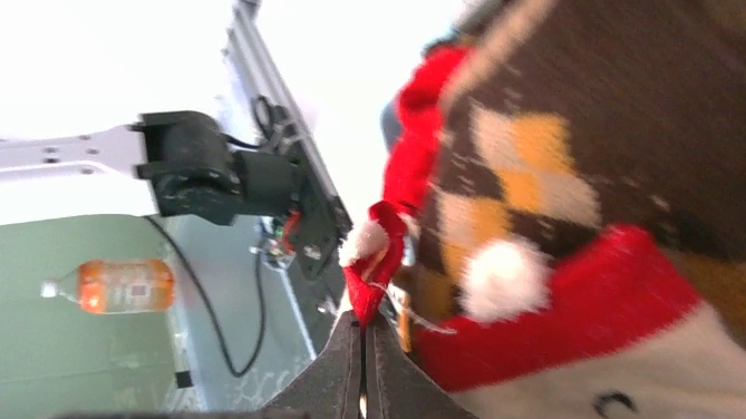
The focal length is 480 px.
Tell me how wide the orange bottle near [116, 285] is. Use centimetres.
~9.0 cm
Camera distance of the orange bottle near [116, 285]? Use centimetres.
~81.4 cm
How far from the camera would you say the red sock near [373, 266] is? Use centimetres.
~13.2 cm
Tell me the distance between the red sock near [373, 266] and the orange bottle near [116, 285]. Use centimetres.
~80.8 cm
